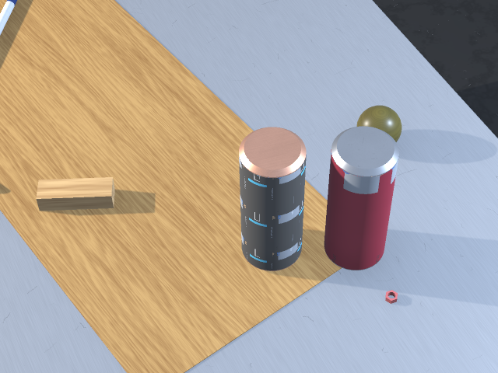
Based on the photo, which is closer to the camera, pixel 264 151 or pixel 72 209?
pixel 264 151

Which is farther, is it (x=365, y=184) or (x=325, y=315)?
(x=325, y=315)

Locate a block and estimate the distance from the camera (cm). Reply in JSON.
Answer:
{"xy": [75, 193], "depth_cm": 90.3}

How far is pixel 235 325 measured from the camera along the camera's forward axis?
83.2 centimetres

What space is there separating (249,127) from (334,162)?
216 millimetres

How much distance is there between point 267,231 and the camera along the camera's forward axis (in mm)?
818

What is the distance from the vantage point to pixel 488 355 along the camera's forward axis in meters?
0.812

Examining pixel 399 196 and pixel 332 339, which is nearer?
pixel 332 339

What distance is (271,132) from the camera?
31.09 inches

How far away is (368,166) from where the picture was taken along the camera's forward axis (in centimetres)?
76.5

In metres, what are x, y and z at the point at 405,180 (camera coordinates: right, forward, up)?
(0.146, 0.932, 0.005)

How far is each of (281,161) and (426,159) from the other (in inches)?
9.03

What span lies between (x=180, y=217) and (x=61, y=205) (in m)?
0.109

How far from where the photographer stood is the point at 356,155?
773mm

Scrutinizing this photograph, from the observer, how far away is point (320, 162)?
0.948 meters

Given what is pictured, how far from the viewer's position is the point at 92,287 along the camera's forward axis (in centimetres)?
85.9

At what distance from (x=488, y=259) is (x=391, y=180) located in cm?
15.0

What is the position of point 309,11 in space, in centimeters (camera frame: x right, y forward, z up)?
(6.6, 108.9, 19.2)
